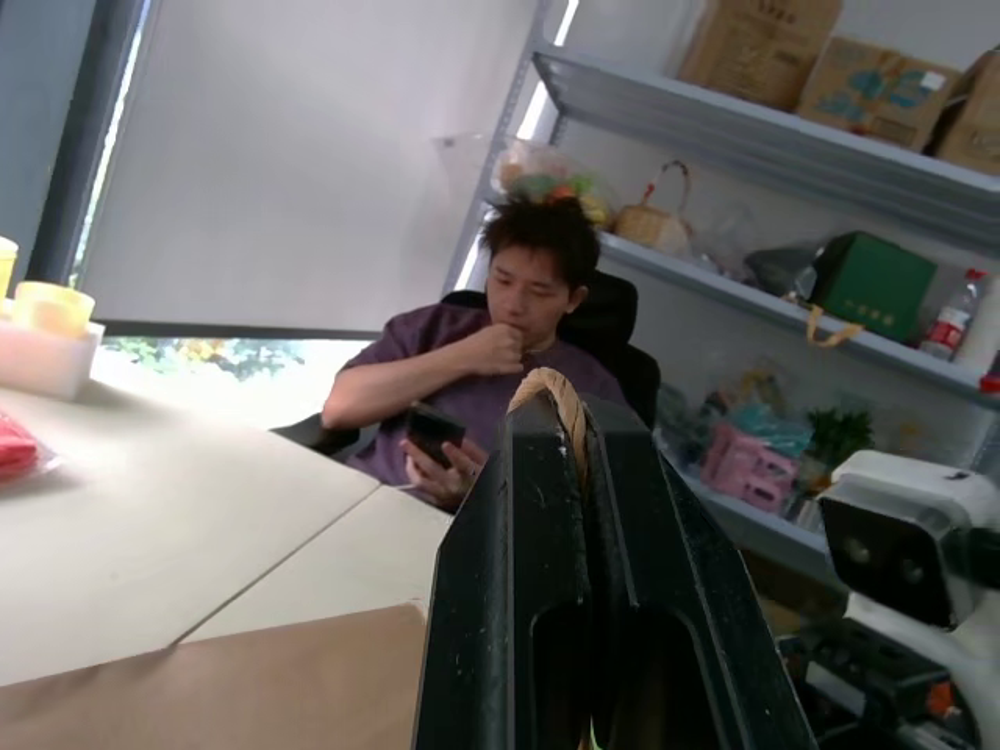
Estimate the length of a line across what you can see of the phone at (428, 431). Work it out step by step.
True span: about 7.3 cm
Opposite edges: (407, 421), (453, 444)
Span in pixels = sqrt((453 - 407)^2 + (444 - 421)^2) = 51 px
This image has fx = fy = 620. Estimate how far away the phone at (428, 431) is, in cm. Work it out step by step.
Distance = focal length * true span / span in pixels = 620 * 7.3 / 51 = 88.7 cm
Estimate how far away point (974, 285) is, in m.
1.35
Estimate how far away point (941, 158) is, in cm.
130.7
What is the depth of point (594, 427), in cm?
8.1
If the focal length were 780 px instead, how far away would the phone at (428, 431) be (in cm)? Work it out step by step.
Distance = focal length * true span / span in pixels = 780 * 7.3 / 51 = 111.6 cm
